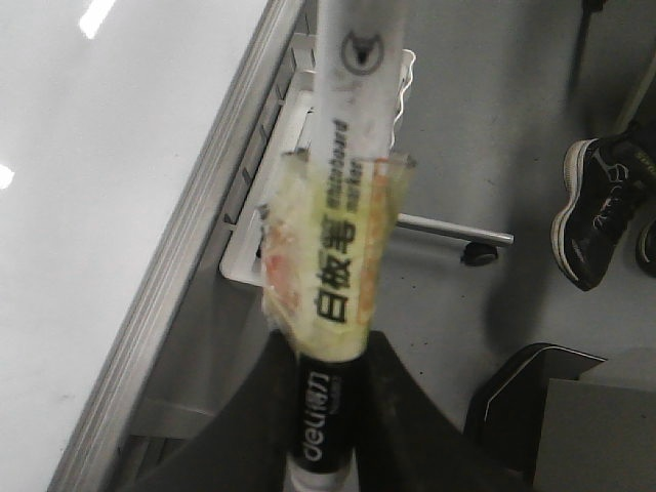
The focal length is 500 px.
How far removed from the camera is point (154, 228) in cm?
22.3

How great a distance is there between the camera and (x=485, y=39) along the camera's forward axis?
1.374 meters

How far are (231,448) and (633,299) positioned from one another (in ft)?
3.858

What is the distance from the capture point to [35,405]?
0.191 metres

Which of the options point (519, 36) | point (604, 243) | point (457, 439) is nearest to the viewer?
point (457, 439)

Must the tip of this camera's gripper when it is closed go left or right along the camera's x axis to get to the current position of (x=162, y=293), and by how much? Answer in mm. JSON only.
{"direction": "left", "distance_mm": 72}

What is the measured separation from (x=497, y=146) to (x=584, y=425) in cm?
70.1

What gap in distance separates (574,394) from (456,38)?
974 mm

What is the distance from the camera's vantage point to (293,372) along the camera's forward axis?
0.306 feet

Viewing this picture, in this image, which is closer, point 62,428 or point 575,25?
point 62,428

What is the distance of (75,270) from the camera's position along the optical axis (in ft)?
0.661

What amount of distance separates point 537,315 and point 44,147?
1.035m

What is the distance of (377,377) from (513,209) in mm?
1146

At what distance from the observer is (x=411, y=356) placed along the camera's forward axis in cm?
103.3

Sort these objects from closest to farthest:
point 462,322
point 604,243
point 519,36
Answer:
point 604,243, point 462,322, point 519,36

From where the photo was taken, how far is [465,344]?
103.4 centimetres

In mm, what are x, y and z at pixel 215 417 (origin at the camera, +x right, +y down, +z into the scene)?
(-17, 29, 78)

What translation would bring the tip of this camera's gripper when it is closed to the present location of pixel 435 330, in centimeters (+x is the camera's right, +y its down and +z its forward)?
(22.2, 18.5, 93.5)

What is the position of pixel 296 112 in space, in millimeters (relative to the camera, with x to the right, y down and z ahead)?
(-27, -97, 430)

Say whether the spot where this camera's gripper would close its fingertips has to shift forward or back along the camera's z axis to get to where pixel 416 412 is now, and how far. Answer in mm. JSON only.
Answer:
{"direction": "back", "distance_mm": 36}

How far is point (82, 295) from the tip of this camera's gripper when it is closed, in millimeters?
131

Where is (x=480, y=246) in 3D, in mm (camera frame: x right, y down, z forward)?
(324, 45, 1081)

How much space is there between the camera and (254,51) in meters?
0.261

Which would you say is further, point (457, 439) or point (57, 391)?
point (57, 391)

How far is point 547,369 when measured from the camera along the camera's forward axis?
96.4 cm

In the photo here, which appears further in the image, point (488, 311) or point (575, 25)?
point (575, 25)

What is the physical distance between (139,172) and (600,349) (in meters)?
1.040
